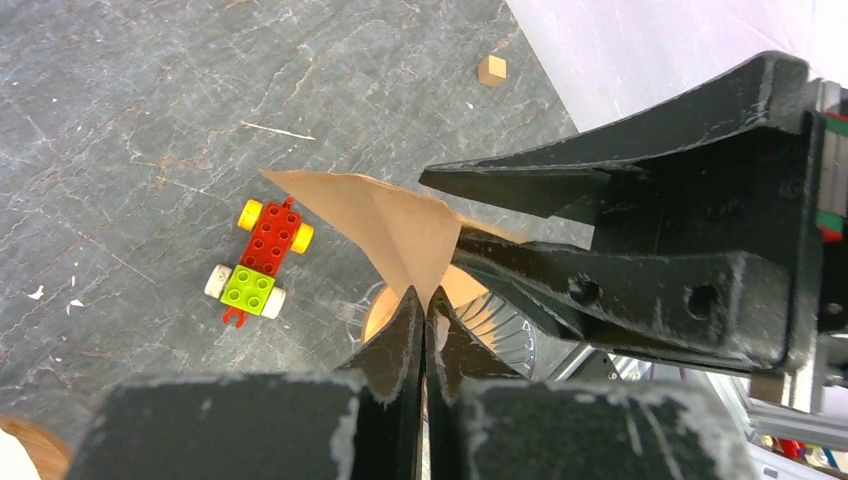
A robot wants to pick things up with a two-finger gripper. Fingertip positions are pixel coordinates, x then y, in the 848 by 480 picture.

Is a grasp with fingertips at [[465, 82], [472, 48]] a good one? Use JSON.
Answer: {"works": false, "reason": "misses"}

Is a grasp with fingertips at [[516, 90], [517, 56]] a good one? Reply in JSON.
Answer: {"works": false, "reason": "misses"}

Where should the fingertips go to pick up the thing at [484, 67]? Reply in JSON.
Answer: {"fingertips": [[481, 92], [482, 52]]}

